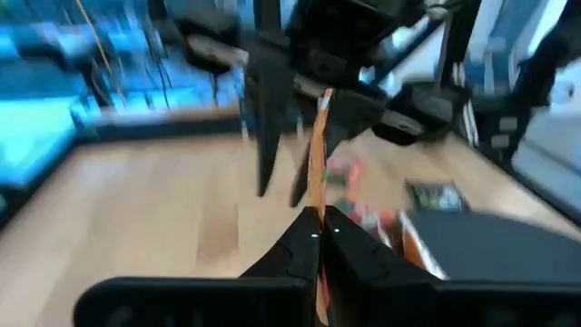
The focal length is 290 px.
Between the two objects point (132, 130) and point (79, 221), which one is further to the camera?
point (132, 130)

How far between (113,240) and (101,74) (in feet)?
5.97

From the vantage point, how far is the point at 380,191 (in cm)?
43.1

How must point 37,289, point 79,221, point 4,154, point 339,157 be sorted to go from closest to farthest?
point 37,289, point 79,221, point 339,157, point 4,154

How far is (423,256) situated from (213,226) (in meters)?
0.25

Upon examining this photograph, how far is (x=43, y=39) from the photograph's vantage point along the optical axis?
1.46 meters

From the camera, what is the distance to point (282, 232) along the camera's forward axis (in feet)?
1.21

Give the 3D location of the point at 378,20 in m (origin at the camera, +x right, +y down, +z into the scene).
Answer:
(0.049, -0.084, 0.168)

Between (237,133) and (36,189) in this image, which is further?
(237,133)

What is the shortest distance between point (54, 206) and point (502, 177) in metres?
0.67

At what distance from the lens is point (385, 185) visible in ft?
1.45

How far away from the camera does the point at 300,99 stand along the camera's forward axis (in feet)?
0.68

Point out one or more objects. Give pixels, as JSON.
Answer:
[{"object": "orange-red tea sachet", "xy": [320, 149]}]

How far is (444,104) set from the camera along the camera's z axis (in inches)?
7.89

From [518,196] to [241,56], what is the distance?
436 millimetres

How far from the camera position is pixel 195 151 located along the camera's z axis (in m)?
0.53

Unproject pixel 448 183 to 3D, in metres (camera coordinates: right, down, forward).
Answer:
(0.233, 0.026, 0.437)

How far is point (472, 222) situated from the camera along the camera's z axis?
37.1 cm
